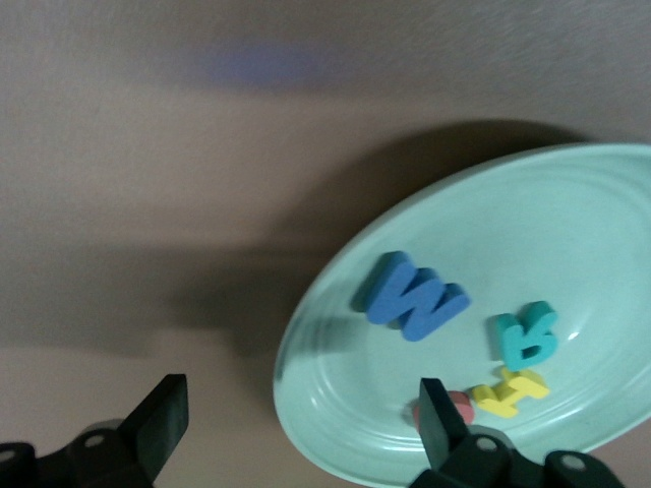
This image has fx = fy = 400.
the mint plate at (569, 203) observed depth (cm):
15
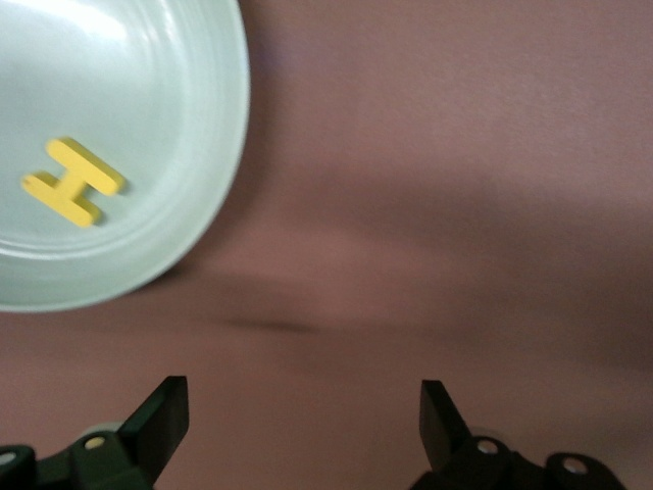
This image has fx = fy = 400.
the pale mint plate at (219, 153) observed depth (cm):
17
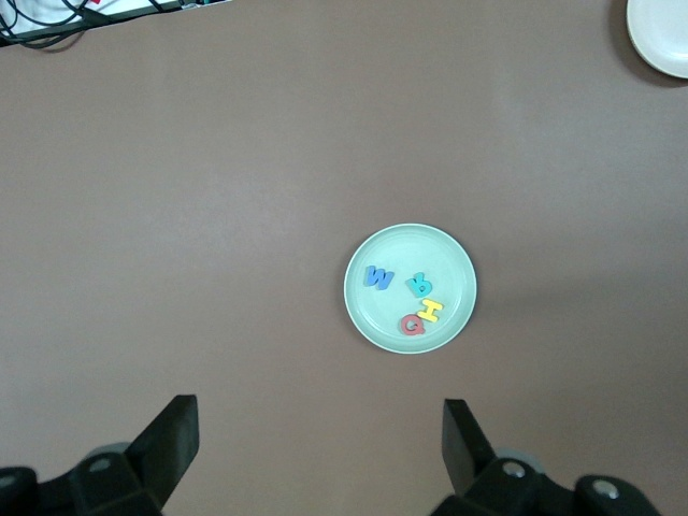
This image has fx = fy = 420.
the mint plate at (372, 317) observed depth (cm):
66
